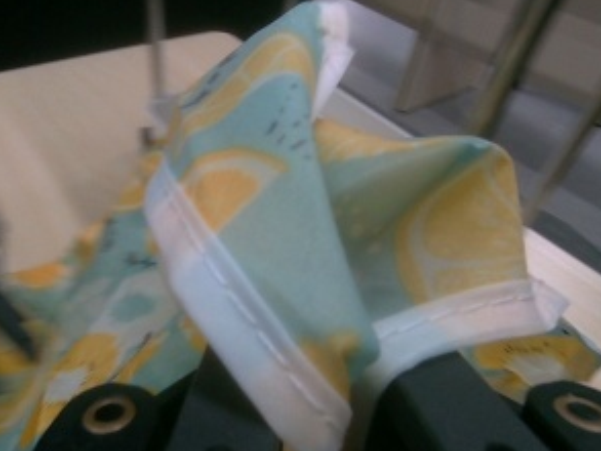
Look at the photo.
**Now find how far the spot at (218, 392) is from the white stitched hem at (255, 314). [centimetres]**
1.2

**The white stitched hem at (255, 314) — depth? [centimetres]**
6.4

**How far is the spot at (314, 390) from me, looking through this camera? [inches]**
2.4

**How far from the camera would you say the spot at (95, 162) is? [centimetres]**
46.7

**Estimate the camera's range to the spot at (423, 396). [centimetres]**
6.1

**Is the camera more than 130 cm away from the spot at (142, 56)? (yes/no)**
no

